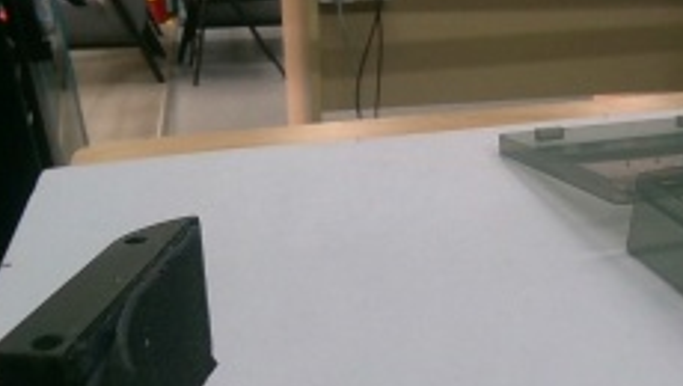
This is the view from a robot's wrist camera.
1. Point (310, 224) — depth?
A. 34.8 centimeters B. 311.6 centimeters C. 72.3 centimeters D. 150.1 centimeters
A. 34.8 centimeters
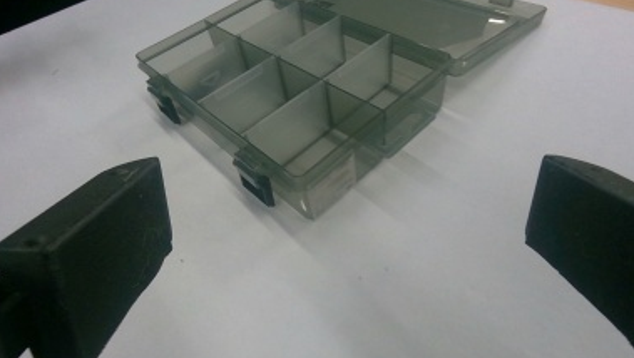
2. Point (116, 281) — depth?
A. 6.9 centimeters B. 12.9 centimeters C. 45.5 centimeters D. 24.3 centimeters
A. 6.9 centimeters
